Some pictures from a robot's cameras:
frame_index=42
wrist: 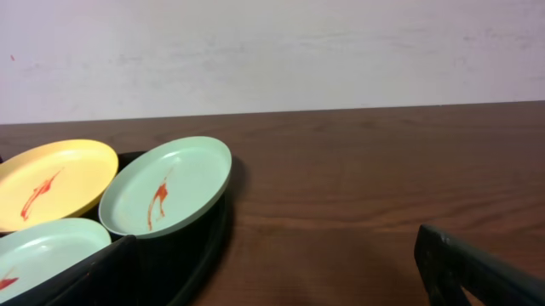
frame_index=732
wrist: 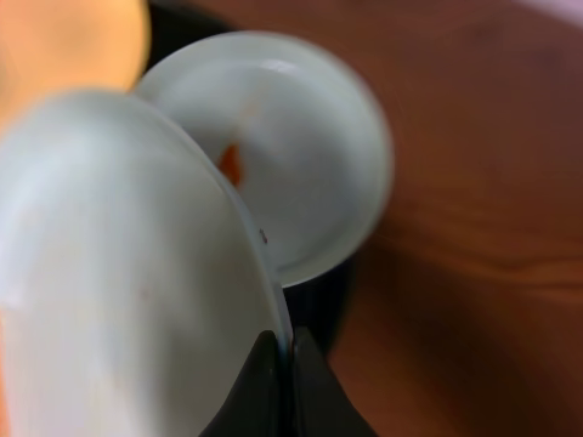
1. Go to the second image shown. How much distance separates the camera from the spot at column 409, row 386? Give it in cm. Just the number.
28.7
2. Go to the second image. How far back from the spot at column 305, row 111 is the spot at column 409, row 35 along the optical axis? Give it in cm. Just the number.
9.9
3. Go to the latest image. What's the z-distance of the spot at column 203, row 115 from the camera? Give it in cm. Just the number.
28.4
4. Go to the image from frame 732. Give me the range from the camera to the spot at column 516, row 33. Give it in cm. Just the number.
44.9
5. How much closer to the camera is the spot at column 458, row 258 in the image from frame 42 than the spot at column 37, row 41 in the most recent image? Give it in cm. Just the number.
18.9
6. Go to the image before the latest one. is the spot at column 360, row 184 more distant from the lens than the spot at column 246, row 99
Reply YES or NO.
NO
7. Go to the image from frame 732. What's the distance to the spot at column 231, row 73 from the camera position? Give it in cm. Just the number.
29.4
